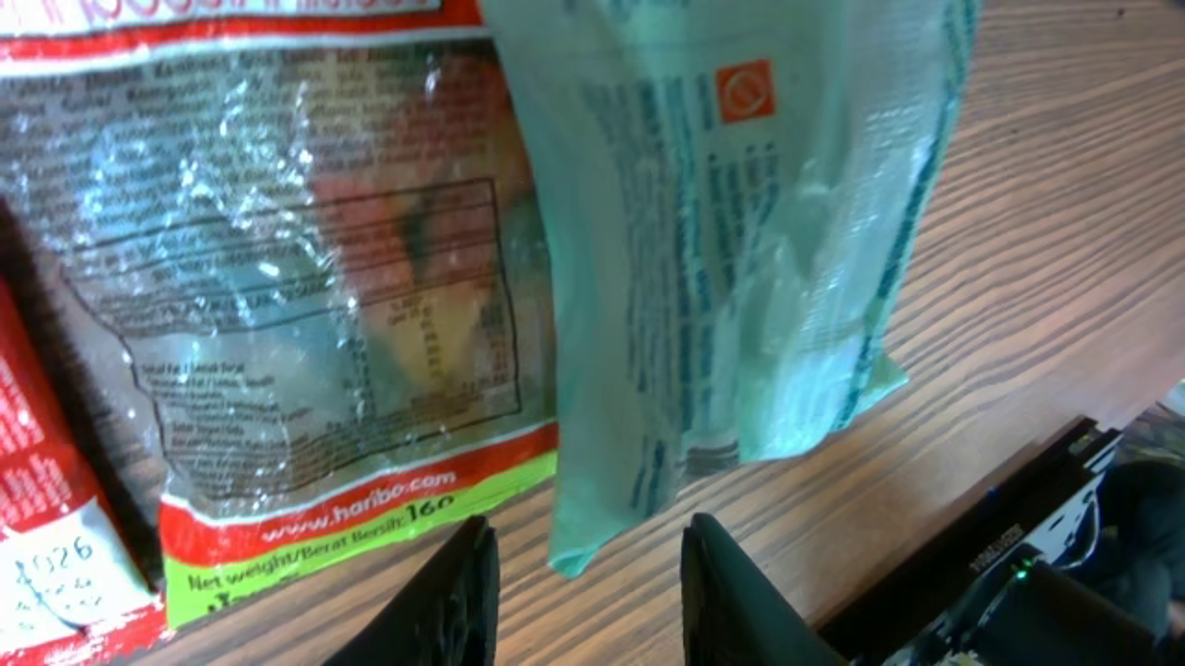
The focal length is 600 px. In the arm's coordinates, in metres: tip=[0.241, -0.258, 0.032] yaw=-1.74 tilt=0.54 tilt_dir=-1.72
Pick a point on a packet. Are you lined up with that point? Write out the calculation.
Packet: pixel (269, 187)
Going straight down, the gripper lands at: (573, 529)
Error right in the picture: about -0.032 m
Error up in the picture: about 0.054 m
Picture right, in the arm's axes = (cos(yaw), sin(yaw)) = (cos(-1.74), sin(-1.74)) = (-0.168, -0.986)
Picture up, in the arm's axes = (-sin(yaw), cos(yaw)) = (0.986, -0.168)
Move = error right * picture right + error up * picture up = -0.032 * (-0.168, -0.986) + 0.054 * (0.986, -0.168) = (0.059, 0.022) m
New position = tip + move = (0.241, -0.258) + (0.059, 0.022) = (0.300, -0.236) m
Distance to move = sqrt(0.059^2 + 0.022^2) = 0.063 m
Lined up (within 0.02 m)? 0.063 >= 0.02, so no
